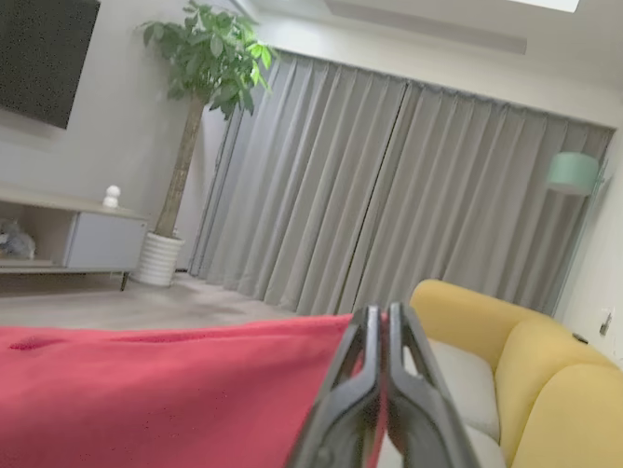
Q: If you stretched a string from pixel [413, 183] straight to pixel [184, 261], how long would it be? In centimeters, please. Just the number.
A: 201.2
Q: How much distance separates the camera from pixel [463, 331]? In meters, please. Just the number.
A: 2.484
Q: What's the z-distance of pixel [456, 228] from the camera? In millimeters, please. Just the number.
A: 3409
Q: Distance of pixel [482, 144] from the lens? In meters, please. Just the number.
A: 3.392
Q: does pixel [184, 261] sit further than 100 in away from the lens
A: yes
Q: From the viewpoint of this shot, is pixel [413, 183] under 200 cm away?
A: no
